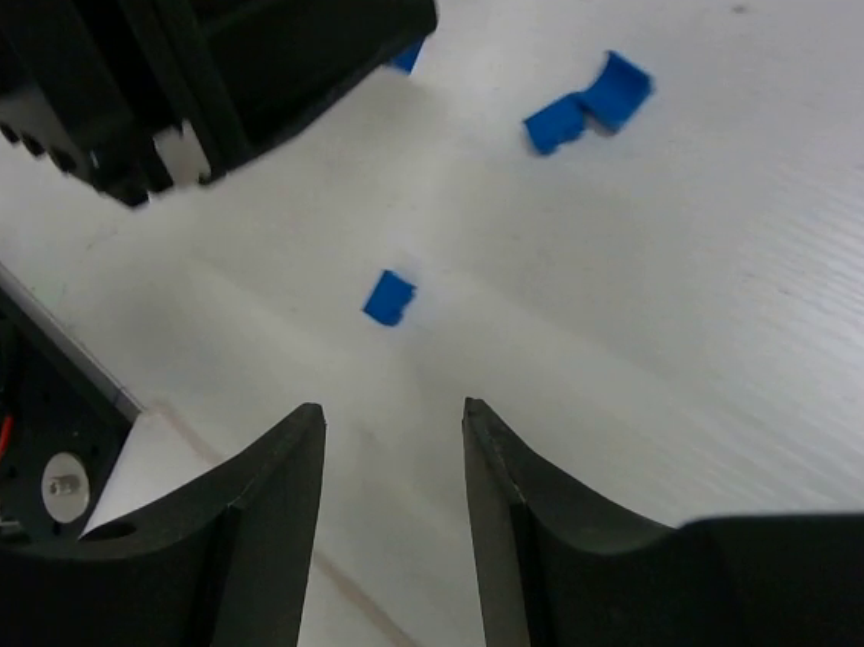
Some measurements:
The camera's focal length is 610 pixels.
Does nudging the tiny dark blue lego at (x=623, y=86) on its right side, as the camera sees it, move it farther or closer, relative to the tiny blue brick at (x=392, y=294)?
closer
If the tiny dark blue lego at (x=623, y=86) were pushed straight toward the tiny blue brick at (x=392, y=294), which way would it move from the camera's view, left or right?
left
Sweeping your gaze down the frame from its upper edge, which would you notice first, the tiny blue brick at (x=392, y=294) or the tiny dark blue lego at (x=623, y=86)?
the tiny dark blue lego
